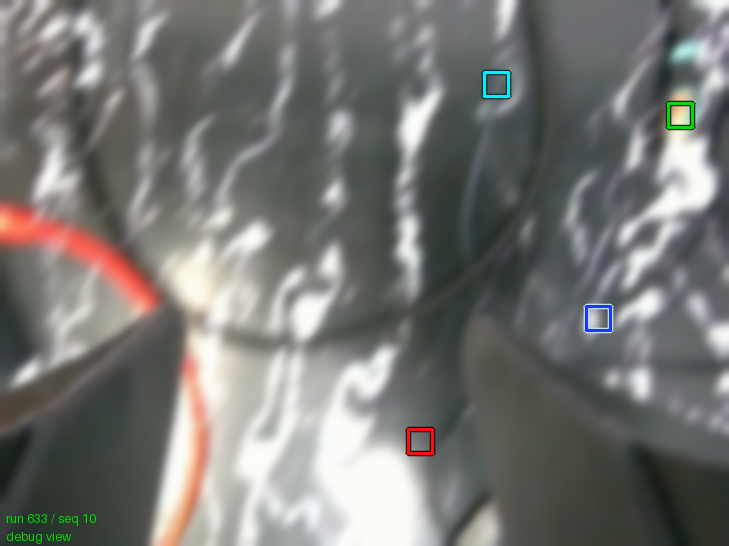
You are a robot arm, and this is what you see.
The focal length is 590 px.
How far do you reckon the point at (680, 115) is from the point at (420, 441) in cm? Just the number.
19.5
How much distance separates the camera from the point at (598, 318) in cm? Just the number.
28.3
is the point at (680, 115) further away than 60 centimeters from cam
no
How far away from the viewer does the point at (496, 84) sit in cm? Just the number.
28.3
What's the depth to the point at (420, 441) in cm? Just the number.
29.1
